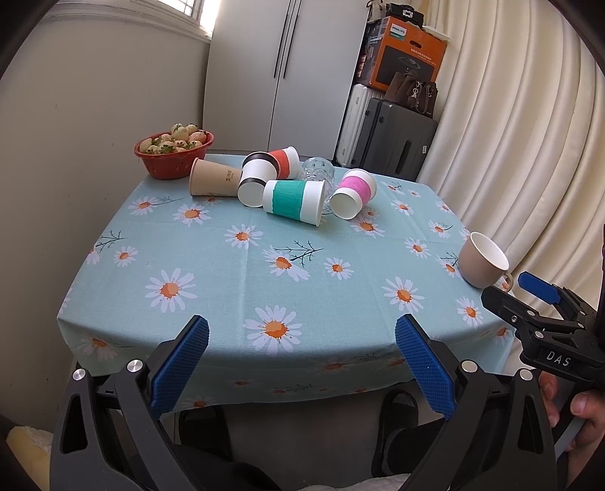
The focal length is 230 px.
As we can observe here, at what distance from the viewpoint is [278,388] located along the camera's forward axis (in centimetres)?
30.0

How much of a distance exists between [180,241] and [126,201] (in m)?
0.188

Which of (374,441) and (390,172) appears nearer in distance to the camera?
(374,441)

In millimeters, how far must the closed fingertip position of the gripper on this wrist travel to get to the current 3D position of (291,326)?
123

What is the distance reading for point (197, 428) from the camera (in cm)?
38.1

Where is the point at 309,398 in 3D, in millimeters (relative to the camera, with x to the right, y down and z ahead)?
(10, 267, 371)

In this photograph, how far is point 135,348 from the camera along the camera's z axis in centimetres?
19.4

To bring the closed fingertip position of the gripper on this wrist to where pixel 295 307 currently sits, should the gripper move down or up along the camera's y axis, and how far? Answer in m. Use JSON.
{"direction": "down", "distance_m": 0.028}

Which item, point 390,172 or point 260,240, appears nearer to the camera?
point 260,240

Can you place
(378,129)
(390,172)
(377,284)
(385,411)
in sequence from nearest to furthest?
(377,284) → (385,411) → (378,129) → (390,172)

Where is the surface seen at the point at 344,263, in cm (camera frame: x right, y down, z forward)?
(5.8, 1.5, 33.4)

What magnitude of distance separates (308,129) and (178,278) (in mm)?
1588

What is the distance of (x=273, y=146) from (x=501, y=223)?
1.528 metres

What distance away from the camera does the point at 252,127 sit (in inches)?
57.89

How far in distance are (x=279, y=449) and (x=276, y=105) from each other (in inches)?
70.24

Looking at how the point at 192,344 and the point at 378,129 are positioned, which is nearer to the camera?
the point at 192,344

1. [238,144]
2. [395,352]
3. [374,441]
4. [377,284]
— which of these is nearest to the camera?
[395,352]

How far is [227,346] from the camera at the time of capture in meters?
0.211

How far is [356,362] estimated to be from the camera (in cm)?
25.4

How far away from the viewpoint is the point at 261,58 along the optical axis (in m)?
1.121

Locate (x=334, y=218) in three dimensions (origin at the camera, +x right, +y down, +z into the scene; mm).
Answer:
(55, -61, 416)

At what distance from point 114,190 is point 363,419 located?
3.534 ft

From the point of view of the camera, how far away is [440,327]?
0.897 feet

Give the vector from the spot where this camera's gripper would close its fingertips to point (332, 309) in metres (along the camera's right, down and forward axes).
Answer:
(0.034, 0.033, 0.140)

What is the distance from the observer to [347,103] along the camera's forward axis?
4.628ft

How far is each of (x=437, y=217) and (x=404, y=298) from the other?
0.332 metres

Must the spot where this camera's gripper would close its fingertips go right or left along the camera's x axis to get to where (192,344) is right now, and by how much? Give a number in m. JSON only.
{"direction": "left", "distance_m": 0.050}
